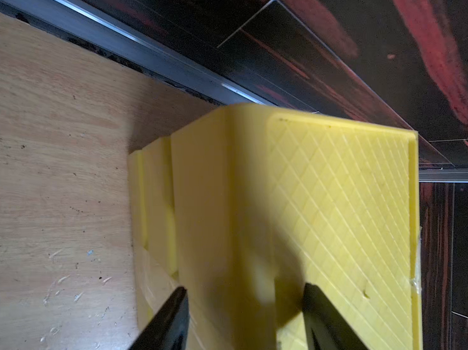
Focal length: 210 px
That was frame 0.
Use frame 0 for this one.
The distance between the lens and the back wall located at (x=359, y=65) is 10.1 inches.
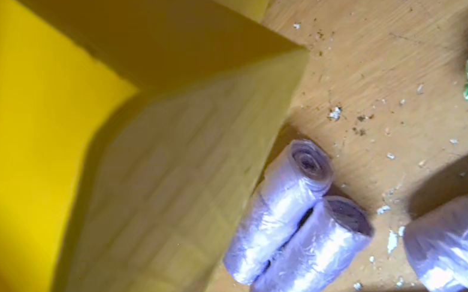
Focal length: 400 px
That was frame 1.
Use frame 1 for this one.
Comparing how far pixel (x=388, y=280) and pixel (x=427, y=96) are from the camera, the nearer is pixel (x=427, y=96).
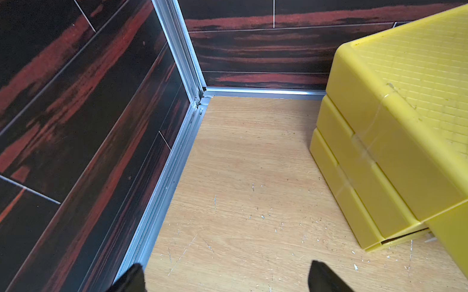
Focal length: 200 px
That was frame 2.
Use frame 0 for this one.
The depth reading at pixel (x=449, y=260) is 23.9 inches.
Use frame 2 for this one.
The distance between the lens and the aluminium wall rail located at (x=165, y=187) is 18.2 inches.
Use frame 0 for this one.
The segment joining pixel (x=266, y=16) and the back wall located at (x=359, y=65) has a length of 5.1 inches.
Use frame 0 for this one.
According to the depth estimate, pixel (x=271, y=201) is 3.2 inches from the camera.
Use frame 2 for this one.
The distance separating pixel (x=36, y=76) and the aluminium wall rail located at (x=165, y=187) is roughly 11.5 inches.
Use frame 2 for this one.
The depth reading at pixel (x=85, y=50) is 11.7 inches.
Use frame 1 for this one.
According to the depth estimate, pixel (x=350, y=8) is 9.4 inches from the camera.
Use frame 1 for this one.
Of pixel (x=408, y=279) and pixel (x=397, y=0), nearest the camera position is pixel (x=397, y=0).
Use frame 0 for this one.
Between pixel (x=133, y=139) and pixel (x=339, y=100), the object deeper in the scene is pixel (x=339, y=100).
